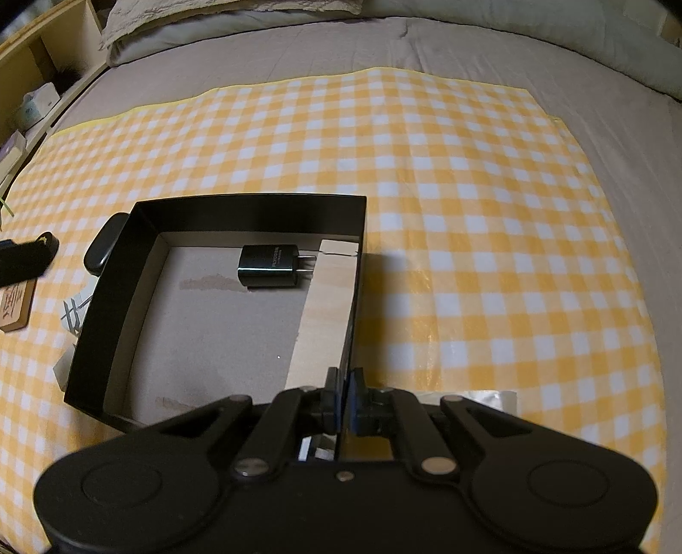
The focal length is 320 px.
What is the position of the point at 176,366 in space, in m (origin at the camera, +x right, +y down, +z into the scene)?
(-0.135, 0.072, 0.229)

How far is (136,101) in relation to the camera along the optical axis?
1.539 ft

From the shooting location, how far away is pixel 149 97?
46.9cm

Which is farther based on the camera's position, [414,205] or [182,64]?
[182,64]

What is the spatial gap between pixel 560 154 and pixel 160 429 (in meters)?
0.467

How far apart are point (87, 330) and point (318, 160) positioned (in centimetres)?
27.6

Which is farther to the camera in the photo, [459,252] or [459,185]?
[459,185]

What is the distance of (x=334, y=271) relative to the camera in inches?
9.41

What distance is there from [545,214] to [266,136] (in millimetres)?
332

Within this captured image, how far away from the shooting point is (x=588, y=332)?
0.213 meters

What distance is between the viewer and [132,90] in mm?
500

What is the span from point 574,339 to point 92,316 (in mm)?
387

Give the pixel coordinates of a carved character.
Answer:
(15, 309)

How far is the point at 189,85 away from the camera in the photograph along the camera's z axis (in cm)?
47.5

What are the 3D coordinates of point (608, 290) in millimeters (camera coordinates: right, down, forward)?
(261, 9, 230)

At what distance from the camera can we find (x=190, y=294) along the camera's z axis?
0.853 feet

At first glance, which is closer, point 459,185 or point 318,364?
point 318,364

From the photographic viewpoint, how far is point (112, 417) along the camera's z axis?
0.183 metres
